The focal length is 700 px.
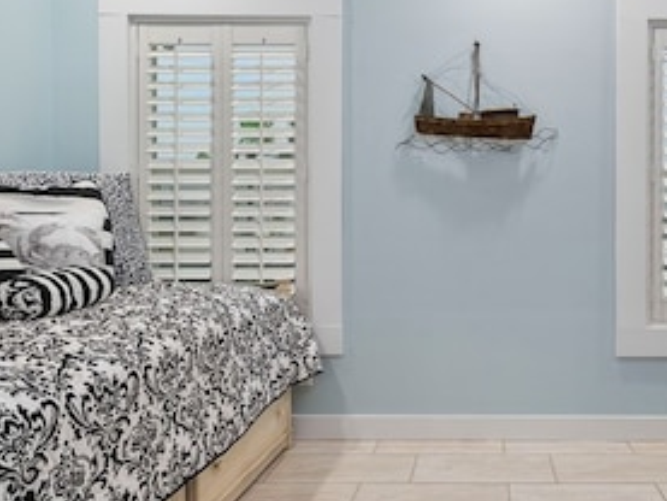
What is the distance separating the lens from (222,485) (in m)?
2.61

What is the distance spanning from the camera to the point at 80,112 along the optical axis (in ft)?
11.4

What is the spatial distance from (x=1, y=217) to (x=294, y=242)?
1.11m

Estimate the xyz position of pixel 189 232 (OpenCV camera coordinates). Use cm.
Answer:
(-61, -9, 340)

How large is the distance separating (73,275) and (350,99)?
1.39m

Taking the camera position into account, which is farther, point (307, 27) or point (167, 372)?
point (307, 27)

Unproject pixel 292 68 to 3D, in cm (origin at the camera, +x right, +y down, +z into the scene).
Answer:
(-16, -83, 326)

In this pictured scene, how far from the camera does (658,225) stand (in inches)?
116

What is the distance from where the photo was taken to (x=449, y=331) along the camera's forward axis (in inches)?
126

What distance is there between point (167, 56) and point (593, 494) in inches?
103

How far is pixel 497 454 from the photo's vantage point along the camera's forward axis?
9.76 feet

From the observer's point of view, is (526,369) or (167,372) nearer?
(167,372)

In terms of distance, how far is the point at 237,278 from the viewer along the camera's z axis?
11.1 feet

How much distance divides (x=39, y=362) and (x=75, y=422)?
16cm

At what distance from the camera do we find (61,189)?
2.96 metres

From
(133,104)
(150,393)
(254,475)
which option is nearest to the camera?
(150,393)

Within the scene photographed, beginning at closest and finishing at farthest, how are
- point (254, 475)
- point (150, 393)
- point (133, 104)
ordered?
point (150, 393) < point (254, 475) < point (133, 104)

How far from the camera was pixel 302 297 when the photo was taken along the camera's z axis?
3.32 m

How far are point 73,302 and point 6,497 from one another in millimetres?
1070

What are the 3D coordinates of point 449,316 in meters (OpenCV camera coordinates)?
(0.55, 0.30, 3.18)

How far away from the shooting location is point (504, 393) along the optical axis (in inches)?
124

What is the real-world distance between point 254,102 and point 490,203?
117cm

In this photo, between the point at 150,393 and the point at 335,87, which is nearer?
the point at 150,393
